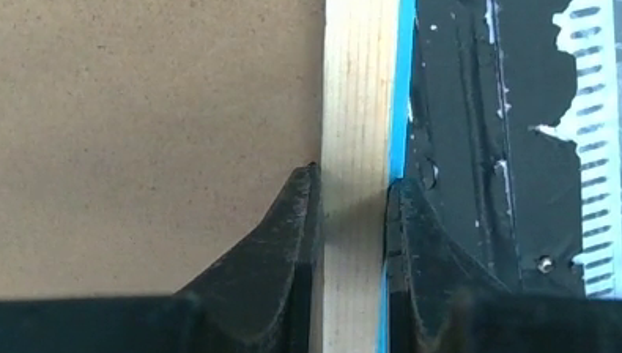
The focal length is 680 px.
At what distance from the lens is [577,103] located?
1.174 feet

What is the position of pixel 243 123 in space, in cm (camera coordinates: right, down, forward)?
(-3.3, -2.6, 33.7)

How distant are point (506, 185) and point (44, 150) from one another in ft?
0.776

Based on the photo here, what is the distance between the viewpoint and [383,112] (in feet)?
0.441

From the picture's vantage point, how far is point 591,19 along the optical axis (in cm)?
34.1

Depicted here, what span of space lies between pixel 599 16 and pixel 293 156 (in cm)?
17.6

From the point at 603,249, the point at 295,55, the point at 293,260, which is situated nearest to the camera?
the point at 293,260

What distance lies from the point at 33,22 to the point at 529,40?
0.237 m

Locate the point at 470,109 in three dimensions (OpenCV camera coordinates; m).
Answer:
(0.084, -0.035, 0.352)

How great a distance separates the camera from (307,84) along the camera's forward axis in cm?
33.5

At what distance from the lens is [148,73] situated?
31.9cm

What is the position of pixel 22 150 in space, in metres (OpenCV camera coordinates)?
(-0.133, -0.013, 0.325)

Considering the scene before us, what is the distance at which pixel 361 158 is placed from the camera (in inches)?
5.38

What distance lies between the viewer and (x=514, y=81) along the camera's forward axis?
13.70 inches

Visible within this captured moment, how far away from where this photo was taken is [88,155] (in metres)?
0.331

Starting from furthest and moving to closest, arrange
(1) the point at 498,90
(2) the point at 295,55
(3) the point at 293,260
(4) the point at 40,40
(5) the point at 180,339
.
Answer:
1. (1) the point at 498,90
2. (2) the point at 295,55
3. (4) the point at 40,40
4. (3) the point at 293,260
5. (5) the point at 180,339

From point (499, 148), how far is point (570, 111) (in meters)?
0.044

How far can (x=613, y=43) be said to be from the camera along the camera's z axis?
0.348m

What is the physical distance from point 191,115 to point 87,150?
2.00 inches

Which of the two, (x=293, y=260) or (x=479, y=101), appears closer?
(x=293, y=260)

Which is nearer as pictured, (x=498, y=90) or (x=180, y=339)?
(x=180, y=339)

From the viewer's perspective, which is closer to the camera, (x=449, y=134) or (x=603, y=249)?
(x=449, y=134)

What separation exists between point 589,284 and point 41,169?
311 millimetres
